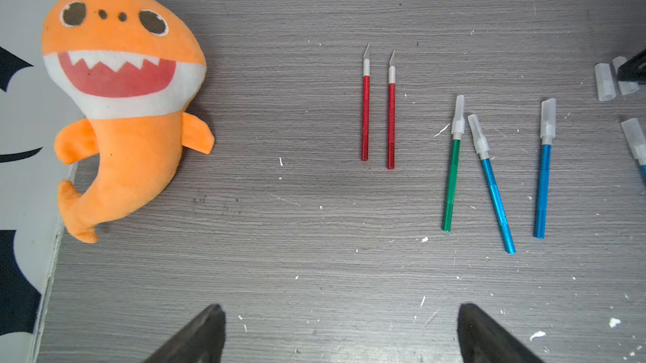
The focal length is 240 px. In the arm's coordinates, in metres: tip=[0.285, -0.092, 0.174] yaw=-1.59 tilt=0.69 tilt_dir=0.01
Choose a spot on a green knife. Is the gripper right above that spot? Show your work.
Green knife: pixel (452, 184)
Where the gripper would land: (341, 271)
Offset right in the picture ~ 0.118 m
Offset up in the picture ~ 0.084 m
Picture right, in the arm's axes = (cos(yaw), sin(yaw)) = (cos(-1.59), sin(-1.59)) = (-0.019, -1.000)
Picture up, in the arm's axes = (-sin(yaw), cos(yaw)) = (1.000, -0.019)
Move = offset right * picture right + offset up * picture up = 0.118 * (-0.019, -1.000) + 0.084 * (1.000, -0.019) = (0.082, -0.120) m
Goal = tip + move = (0.285, -0.092) + (0.082, -0.120) = (0.367, -0.212) m
Distance to move = sqrt(0.082**2 + (-0.120)**2) = 0.145 m
Lined up (within 0.02 m)? 0.145 >= 0.02, so no
